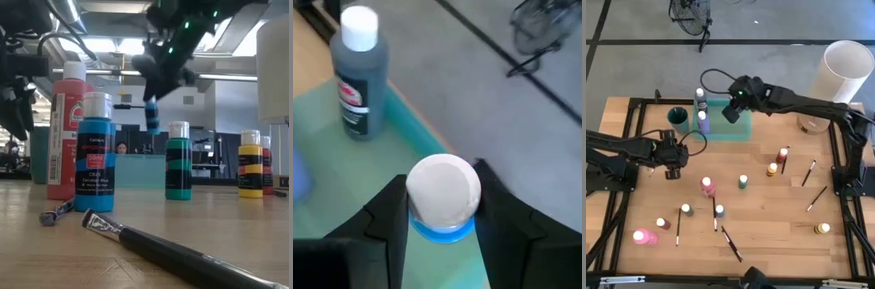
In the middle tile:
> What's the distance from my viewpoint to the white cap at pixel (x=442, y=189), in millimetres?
90 millimetres
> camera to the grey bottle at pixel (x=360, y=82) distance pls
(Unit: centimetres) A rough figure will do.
23 centimetres
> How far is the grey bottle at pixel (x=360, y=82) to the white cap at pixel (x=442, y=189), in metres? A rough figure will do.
0.16 metres
